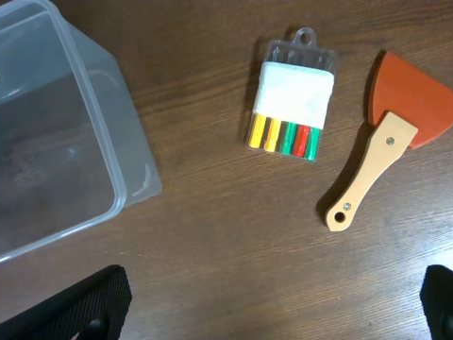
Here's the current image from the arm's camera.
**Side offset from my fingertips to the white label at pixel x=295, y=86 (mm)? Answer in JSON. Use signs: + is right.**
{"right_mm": 23}

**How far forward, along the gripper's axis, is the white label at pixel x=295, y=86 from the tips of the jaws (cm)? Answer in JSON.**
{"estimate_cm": 23.1}

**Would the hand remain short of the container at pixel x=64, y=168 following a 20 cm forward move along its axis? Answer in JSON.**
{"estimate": true}

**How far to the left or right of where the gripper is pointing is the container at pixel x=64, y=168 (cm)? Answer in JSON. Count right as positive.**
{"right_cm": -23.5}

